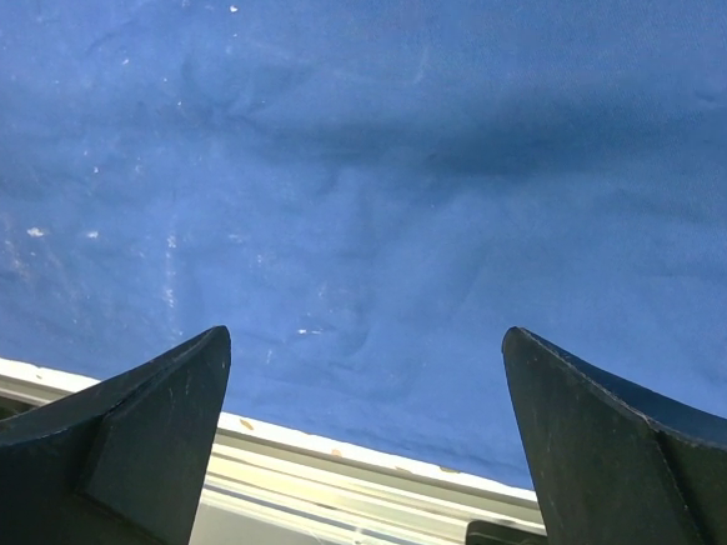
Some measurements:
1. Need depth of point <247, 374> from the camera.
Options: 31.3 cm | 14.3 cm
31.3 cm
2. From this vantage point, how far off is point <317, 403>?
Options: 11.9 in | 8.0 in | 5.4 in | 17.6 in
11.9 in
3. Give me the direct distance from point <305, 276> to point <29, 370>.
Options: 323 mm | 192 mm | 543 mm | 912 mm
323 mm
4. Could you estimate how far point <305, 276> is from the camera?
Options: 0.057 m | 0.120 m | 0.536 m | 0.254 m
0.254 m
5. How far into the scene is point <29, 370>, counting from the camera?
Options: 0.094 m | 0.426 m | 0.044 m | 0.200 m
0.426 m
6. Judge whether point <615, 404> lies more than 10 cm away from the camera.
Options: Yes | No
No
